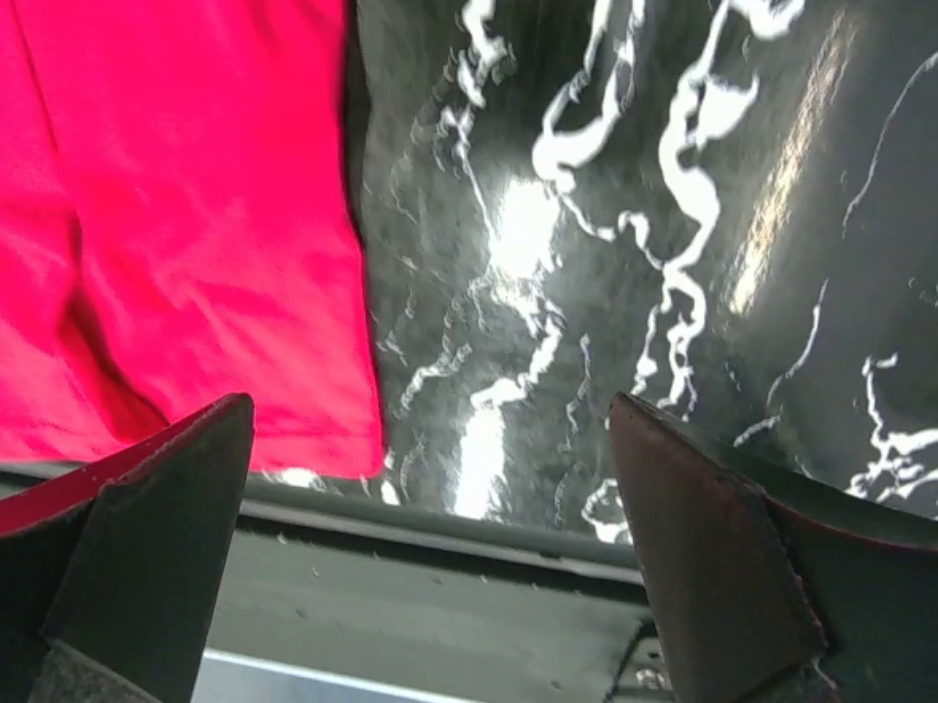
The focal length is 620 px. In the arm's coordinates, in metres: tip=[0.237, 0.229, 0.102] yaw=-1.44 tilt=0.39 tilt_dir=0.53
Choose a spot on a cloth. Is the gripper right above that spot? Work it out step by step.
Cloth: pixel (140, 253)
Going straight down, the gripper lands at: (470, 257)
Gap right in the image ≈ -0.127 m
Gap up in the image ≈ 0.000 m
Image right, in the arm's axes = (cos(yaw), sin(yaw)) = (cos(-1.44), sin(-1.44)) = (0.130, -0.991)
Image up, in the arm's axes = (-sin(yaw), cos(yaw)) = (0.991, 0.130)
Move = gap right · image right + gap up · image up = -0.127 · (0.130, -0.991) + 0.000 · (0.991, 0.130) = (-0.017, 0.126) m
New position = tip + move = (0.237, 0.229) + (-0.017, 0.126) = (0.220, 0.355) m
Distance to move = √((-0.017)² + 0.126²) = 0.127 m
Lined up (within 0.02 m)? 0.127 ≥ 0.02, so no
